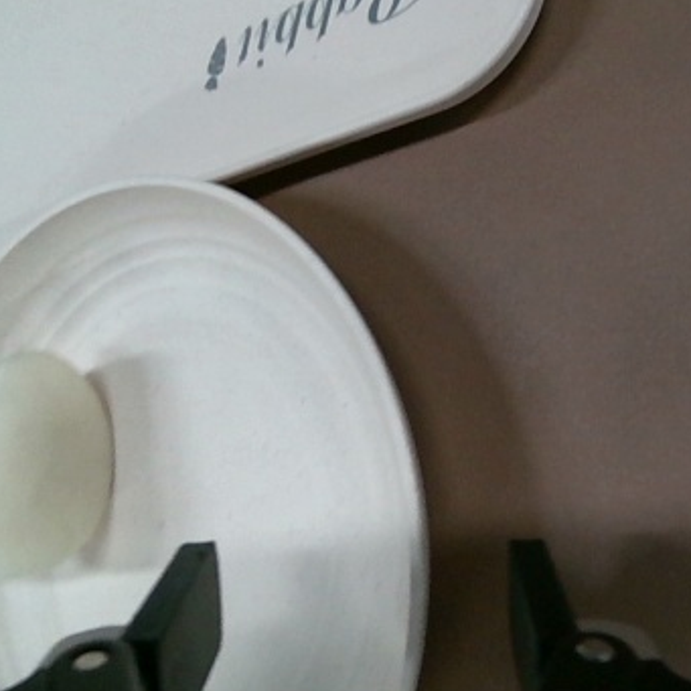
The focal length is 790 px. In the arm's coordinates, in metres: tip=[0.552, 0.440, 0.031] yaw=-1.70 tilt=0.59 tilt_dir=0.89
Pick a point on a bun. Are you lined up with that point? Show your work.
Bun: at (15, 471)
Where the gripper would land: (395, 566)
Error right in the image ≈ -0.104 m
Error up in the image ≈ 0.022 m
Image right, in the arm's axes = (cos(yaw), sin(yaw)) = (cos(-1.70), sin(-1.70)) = (-0.129, -0.992)
Image up, in the arm's axes = (-sin(yaw), cos(yaw)) = (0.992, -0.129)
Move = error right · image right + error up · image up = -0.104 · (-0.129, -0.992) + 0.022 · (0.992, -0.129) = (0.035, 0.100) m
Goal = tip + move = (0.552, 0.440) + (0.035, 0.100) = (0.587, 0.540) m
Length of the move = √(0.035² + 0.100²) = 0.106 m
Lined up (within 0.02 m)? 0.106 ≥ 0.02, so no
